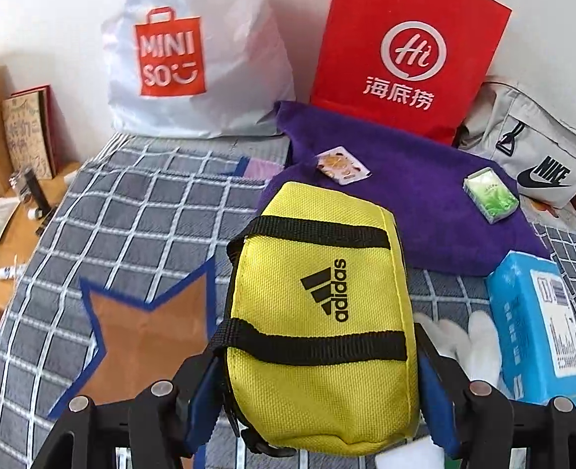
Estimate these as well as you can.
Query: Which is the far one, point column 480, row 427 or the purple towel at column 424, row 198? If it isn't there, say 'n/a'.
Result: purple towel at column 424, row 198
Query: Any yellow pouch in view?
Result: Yes.
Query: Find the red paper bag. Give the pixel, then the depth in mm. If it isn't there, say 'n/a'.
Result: column 404, row 43, 303 millimetres
